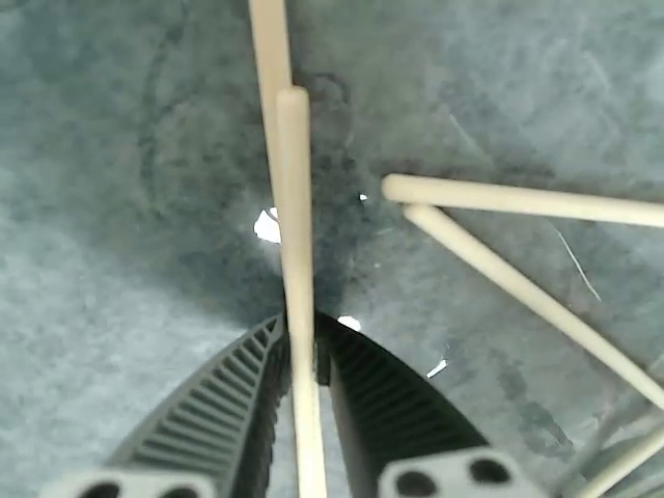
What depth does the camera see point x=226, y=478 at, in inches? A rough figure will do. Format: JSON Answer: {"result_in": 3}
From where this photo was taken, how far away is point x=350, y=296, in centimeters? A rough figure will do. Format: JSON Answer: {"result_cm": 12}
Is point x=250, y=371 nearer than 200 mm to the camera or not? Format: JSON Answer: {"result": true}
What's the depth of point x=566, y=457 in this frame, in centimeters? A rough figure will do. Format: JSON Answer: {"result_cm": 18}
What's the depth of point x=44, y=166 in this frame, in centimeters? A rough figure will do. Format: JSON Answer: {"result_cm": 9}
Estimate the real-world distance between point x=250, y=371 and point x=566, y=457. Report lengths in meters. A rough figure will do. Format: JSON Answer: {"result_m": 0.14}
